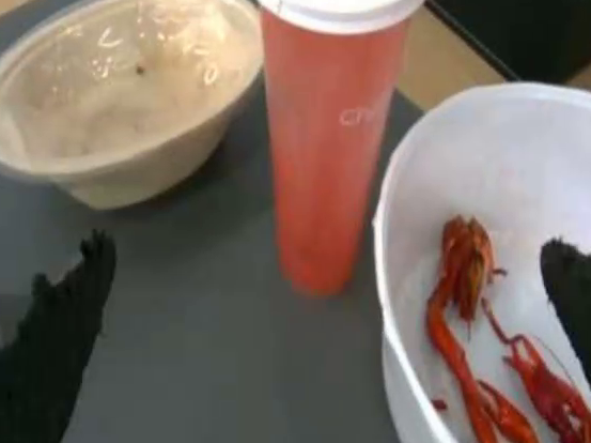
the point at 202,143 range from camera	39 centimetres
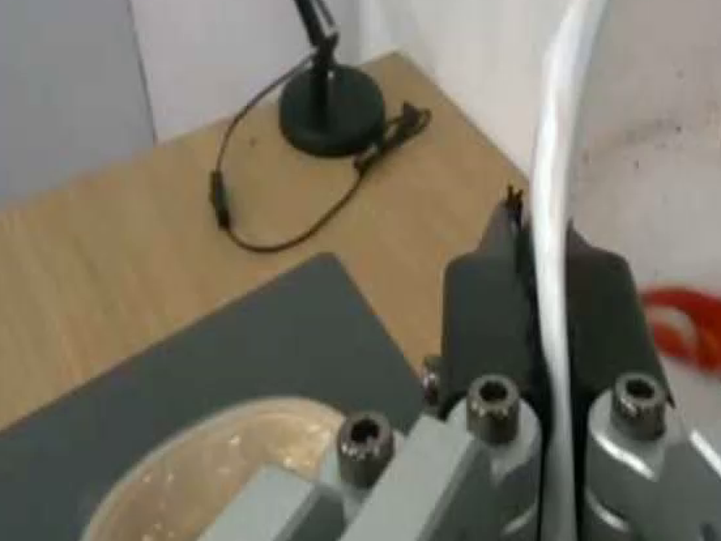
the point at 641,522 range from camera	8 centimetres
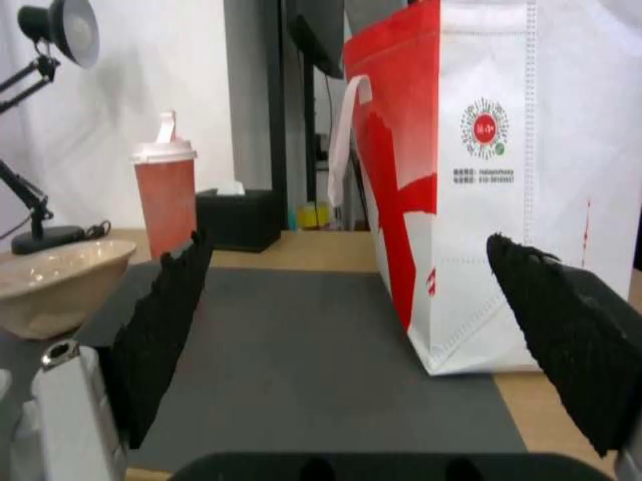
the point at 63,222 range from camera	106 centimetres
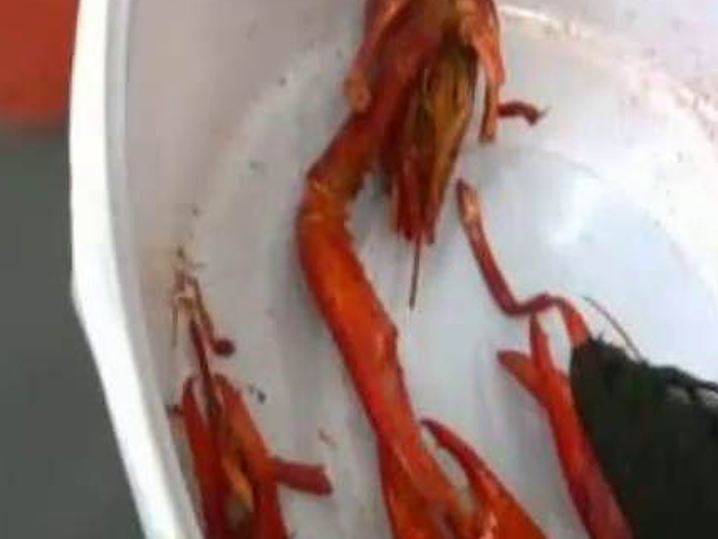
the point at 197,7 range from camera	16 centimetres
